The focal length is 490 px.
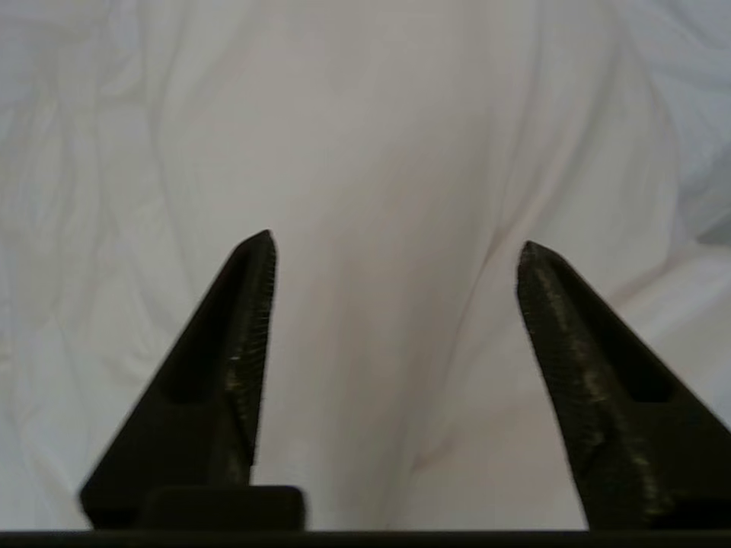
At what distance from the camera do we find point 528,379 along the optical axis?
0.887ft

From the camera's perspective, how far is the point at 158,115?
0.40 metres

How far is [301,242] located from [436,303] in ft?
0.32

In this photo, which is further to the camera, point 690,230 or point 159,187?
point 159,187

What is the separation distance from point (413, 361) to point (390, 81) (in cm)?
17.8

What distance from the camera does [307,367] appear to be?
0.31 meters

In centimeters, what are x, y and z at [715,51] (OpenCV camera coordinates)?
(17.8, -11.3, 24.9)

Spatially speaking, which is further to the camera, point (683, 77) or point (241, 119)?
point (241, 119)

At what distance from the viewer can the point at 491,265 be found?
0.28m

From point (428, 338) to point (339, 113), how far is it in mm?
159

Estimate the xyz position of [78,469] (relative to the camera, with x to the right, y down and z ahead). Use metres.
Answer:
(-0.237, 0.162, 0.399)

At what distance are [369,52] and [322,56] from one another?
0.04 metres

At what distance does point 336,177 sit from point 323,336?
0.10 m

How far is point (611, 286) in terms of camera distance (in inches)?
9.74

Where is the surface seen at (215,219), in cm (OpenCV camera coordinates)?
(-11.0, -4.0, 35.6)

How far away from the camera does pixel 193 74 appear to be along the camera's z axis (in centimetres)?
38.4

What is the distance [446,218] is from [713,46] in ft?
0.52

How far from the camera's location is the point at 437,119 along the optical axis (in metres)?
0.30

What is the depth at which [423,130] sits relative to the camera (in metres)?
0.30

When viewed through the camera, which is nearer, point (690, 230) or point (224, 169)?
point (690, 230)

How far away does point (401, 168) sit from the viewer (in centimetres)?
30.5
